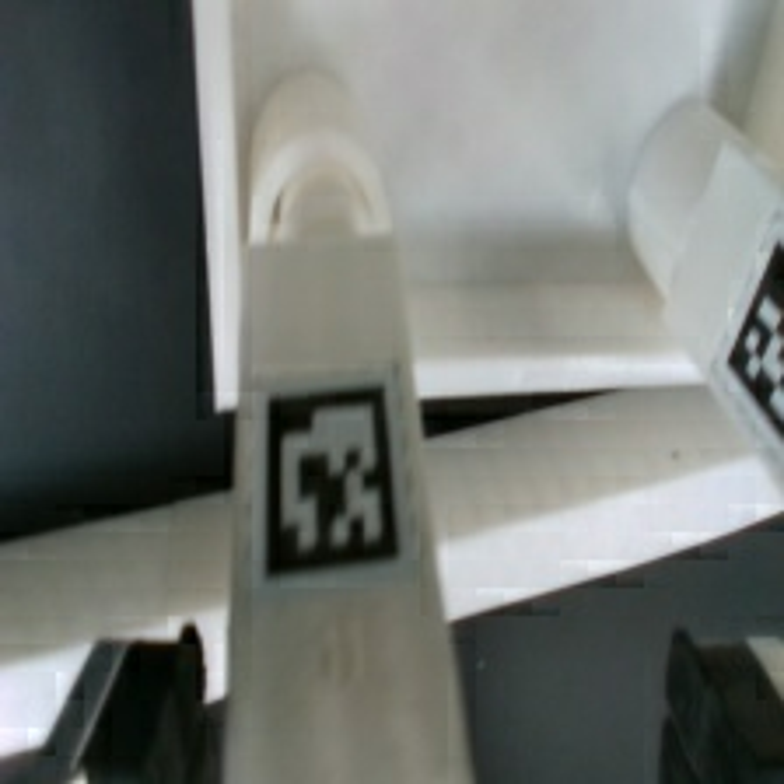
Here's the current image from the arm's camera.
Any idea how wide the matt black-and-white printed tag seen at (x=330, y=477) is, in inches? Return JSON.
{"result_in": 0.8}
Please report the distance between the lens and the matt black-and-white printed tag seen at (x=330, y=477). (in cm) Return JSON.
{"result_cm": 8.8}
